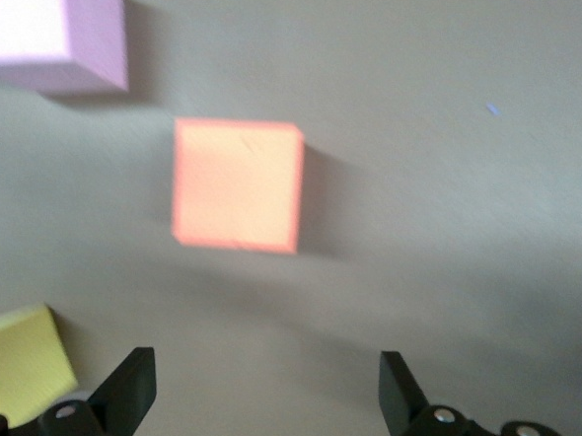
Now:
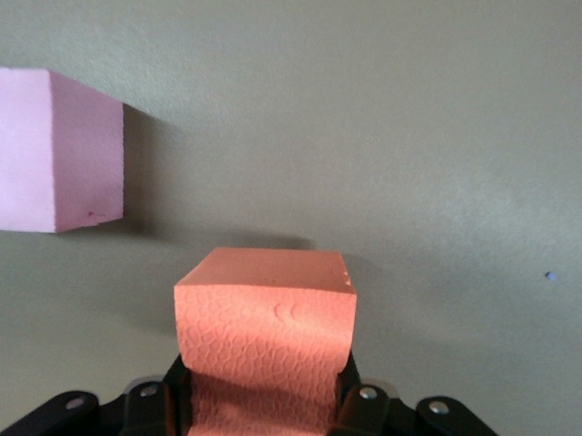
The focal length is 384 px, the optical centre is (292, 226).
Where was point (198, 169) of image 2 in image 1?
[181, 38]
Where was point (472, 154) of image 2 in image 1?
[407, 1]
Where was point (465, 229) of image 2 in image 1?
[408, 68]
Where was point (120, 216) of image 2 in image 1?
[121, 82]
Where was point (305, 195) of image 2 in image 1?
[269, 51]
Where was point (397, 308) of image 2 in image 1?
[355, 143]
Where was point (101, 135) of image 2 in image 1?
[99, 2]
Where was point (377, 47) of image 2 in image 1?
out of view
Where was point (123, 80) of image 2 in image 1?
out of view
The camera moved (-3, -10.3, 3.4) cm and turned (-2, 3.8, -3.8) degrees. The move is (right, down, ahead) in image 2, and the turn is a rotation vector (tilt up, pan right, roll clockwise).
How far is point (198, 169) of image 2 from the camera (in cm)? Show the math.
Match in image 1: (181, 38)
Lens distortion: small
With the camera's turn undone = (181, 38) rotated by (2, -3.8, 3.8) degrees = (164, 9)
Disparity in y = 9 - 169 = -160 px
Pixels from centre = 9 - 226 = -217 px
Depth = (focal length * move down - pixels from centre * move ahead) / disparity = (384 * (-10.3) - (-217) * 3.4) / (-160) = (-3955.2 - (-737.8)) / (-160) = -3217.4 / (-160) = 20.1 cm
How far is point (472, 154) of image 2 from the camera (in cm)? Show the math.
Match in image 1: (407, 1)
Lens distortion: small
With the camera's turn undone = (407, 1) rotated by (2, -3.8, 3.8) degrees = (397, -6)
Disparity in y = -6 - 154 = -160 px
Pixels from centre = -6 - 226 = -232 px
Depth = (focal length * move down - pixels from centre * move ahead) / disparity = (384 * (-10.3) - (-232) * 3.4) / (-160) = (-3955.2 - (-788.8)) / (-160) = -3166.4 / (-160) = 19.8 cm
